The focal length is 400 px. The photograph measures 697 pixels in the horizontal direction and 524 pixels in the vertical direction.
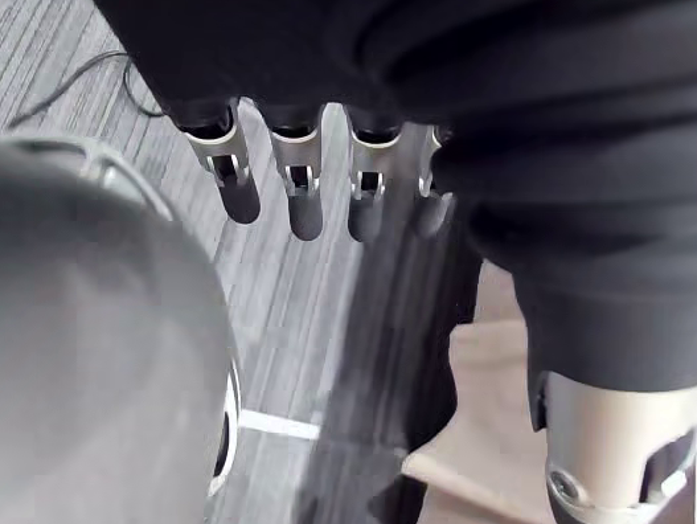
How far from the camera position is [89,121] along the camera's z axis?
570 mm

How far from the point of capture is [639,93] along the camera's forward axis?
0.045 metres

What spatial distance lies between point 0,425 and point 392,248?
609mm

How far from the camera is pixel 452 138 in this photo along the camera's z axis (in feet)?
0.217

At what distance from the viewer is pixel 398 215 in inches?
29.18

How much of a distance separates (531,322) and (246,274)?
573 mm

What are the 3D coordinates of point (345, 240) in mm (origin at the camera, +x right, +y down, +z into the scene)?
(-3, -36, 690)

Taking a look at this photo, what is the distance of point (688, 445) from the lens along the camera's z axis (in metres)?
0.064

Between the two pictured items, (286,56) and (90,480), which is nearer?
(286,56)

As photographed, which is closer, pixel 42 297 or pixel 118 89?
pixel 42 297

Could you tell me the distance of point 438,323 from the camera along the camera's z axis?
28.46 inches

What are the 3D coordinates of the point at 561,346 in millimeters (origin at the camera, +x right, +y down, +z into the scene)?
(37, 14, 65)

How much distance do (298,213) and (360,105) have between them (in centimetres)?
10.4

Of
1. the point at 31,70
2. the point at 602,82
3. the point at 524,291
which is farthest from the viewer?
the point at 31,70

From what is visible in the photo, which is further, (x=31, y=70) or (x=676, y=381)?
(x=31, y=70)

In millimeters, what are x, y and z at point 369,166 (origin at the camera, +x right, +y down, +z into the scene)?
(9, -37, 158)

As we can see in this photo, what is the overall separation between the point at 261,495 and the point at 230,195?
523 millimetres

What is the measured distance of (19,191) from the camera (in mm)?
160

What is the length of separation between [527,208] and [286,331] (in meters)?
0.581

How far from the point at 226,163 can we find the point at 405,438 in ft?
2.029

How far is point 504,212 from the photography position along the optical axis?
0.209ft

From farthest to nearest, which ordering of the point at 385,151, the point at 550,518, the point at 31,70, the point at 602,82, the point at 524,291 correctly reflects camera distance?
the point at 31,70 → the point at 550,518 → the point at 385,151 → the point at 524,291 → the point at 602,82

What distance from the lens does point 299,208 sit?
0.183 metres
